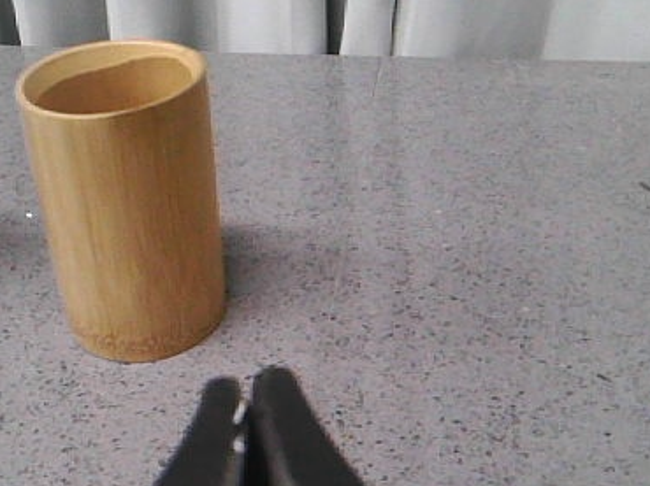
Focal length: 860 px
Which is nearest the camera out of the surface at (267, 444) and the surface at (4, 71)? The surface at (267, 444)
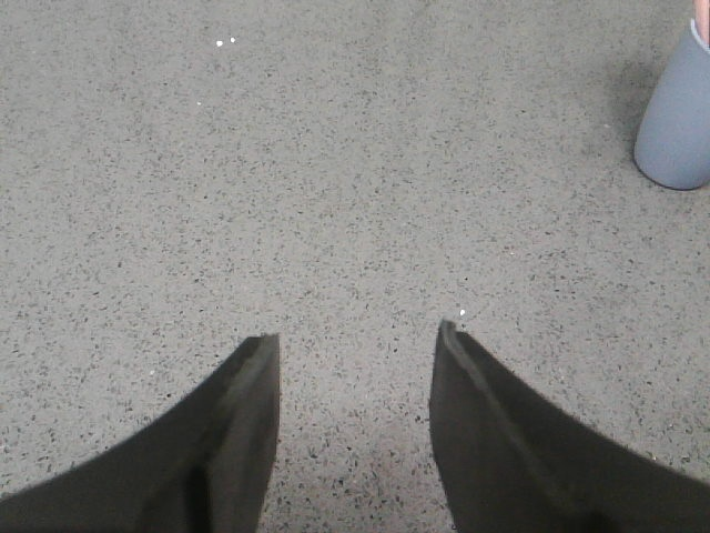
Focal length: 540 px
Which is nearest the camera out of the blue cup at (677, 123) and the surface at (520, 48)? The blue cup at (677, 123)
